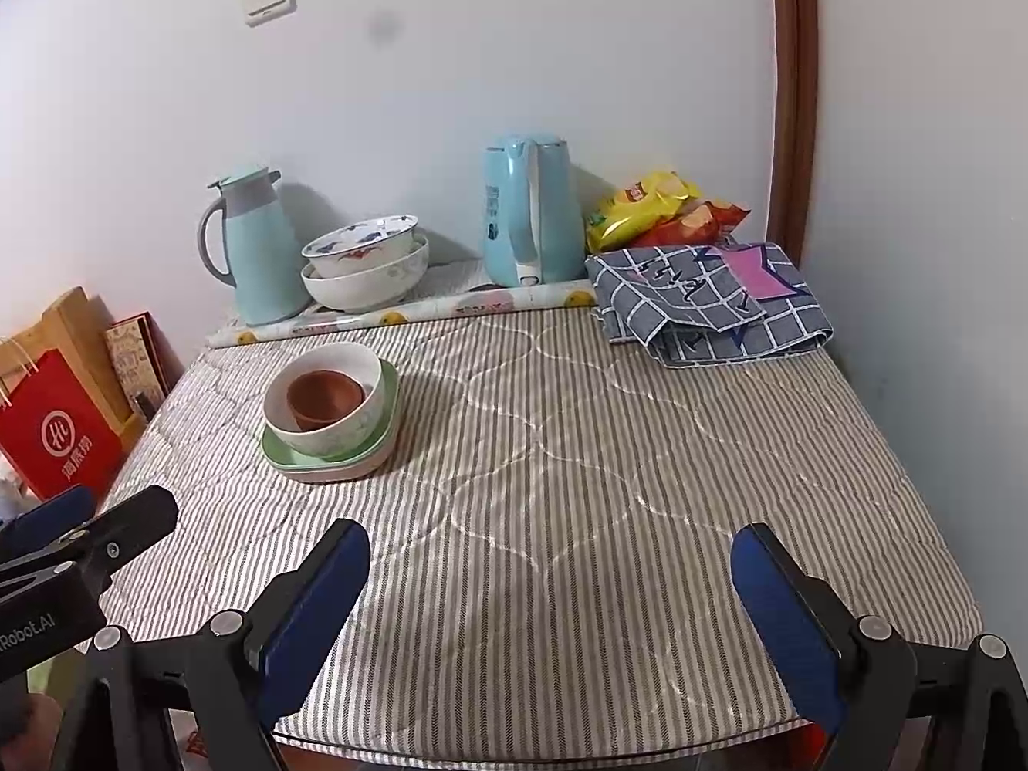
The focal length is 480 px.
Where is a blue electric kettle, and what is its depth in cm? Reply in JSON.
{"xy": [535, 229], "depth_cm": 57.4}
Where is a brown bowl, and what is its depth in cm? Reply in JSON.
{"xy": [320, 400], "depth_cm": 40.9}
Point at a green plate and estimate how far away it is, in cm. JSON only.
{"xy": [278, 452], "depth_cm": 39.0}
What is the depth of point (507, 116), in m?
0.620
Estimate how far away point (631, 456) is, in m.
0.407
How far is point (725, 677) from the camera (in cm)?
25.4
